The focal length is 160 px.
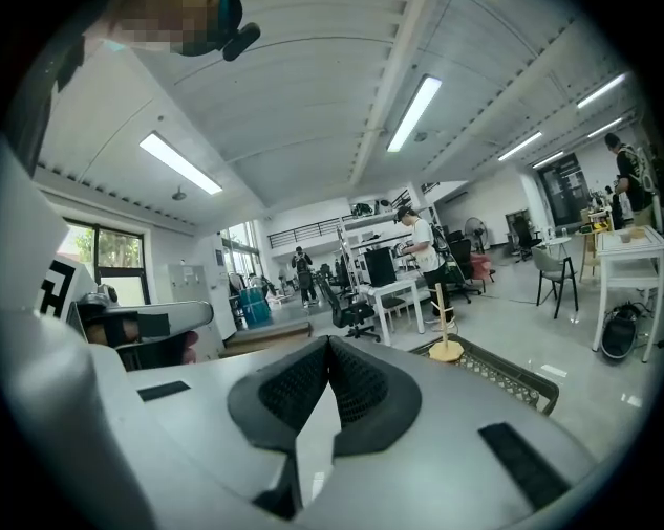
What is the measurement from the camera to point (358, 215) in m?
3.024

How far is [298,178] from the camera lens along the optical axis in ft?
8.759

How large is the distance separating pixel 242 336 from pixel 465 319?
3.928 meters

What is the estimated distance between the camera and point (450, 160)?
2.758m

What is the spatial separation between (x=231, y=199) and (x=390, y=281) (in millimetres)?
3175

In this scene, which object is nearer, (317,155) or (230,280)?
(317,155)

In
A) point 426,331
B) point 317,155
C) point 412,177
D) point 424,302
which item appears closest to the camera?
point 426,331

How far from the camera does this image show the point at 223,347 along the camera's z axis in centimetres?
267.4

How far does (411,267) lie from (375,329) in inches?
135.81

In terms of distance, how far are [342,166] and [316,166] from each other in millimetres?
510

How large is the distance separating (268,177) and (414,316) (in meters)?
3.398

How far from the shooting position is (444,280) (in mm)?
1846

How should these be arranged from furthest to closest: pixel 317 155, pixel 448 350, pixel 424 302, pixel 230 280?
pixel 230 280, pixel 424 302, pixel 317 155, pixel 448 350

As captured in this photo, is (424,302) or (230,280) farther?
(230,280)

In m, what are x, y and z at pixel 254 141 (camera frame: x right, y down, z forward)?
(-0.969, -1.532, 1.553)

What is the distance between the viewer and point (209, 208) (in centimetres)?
264.5

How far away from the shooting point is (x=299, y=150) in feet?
6.425

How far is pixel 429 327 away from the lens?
193.4 centimetres

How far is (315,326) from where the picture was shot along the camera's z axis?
320.8cm

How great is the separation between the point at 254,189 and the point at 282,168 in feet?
2.216

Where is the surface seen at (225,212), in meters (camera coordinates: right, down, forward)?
(-2.362, -1.161, 3.010)

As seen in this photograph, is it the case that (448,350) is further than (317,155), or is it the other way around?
(317,155)

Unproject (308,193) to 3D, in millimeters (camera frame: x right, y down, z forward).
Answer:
(-500, -1554, 3224)
